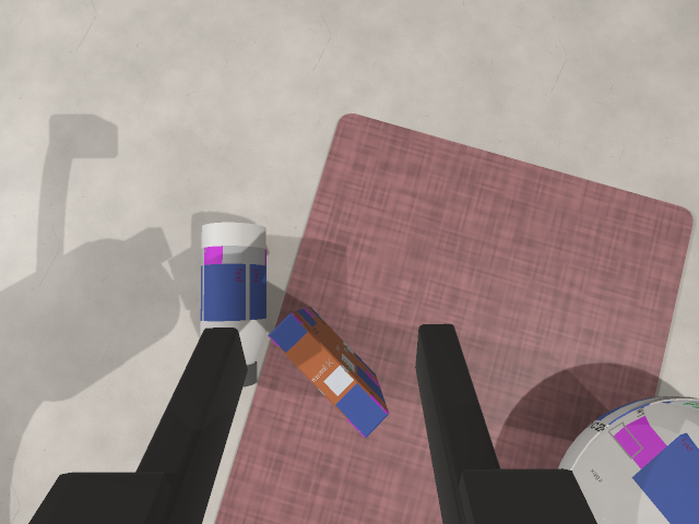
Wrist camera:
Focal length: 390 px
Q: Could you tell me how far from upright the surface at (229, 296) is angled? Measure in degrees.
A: 81 degrees
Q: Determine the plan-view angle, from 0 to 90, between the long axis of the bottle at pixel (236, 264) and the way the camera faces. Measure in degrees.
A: 3 degrees
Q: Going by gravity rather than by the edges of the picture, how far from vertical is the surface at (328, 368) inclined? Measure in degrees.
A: 90 degrees
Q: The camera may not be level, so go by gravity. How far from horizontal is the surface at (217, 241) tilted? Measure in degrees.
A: 13 degrees
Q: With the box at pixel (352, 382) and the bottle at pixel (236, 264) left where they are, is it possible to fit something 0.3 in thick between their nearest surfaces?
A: yes
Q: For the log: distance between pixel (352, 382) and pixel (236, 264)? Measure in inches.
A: 4.3 in
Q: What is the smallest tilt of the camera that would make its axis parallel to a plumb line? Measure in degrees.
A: 5 degrees
